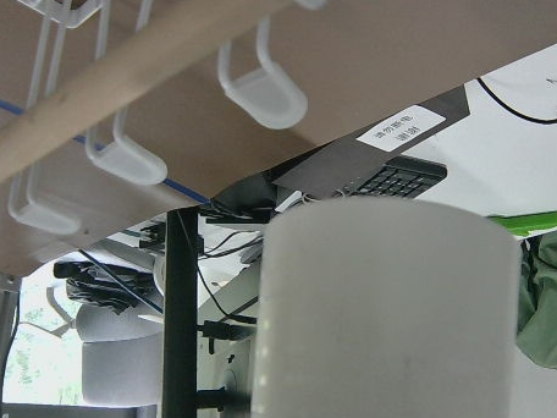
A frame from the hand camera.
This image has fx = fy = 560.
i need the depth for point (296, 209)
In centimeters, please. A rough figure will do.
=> It's about 13 cm away.
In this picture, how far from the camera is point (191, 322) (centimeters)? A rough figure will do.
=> Depth: 70 cm.
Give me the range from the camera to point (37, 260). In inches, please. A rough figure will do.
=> Looks like 30 in.
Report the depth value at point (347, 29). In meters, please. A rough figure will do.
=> That's 0.38 m.
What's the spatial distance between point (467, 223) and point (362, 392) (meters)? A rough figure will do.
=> Best guess: 0.04 m.
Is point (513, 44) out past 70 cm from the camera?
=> no
